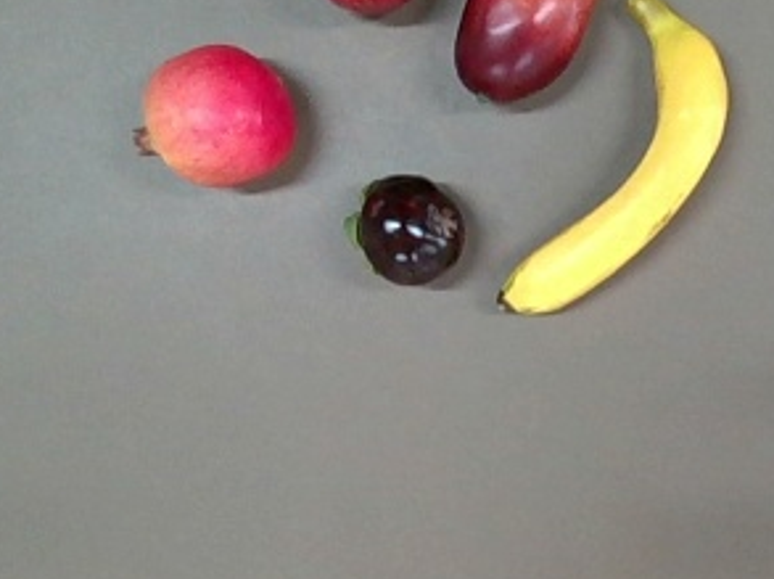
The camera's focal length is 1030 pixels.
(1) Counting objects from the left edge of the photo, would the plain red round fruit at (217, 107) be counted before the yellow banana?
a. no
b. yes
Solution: b
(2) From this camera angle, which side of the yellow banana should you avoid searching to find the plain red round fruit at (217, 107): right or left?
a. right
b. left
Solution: a
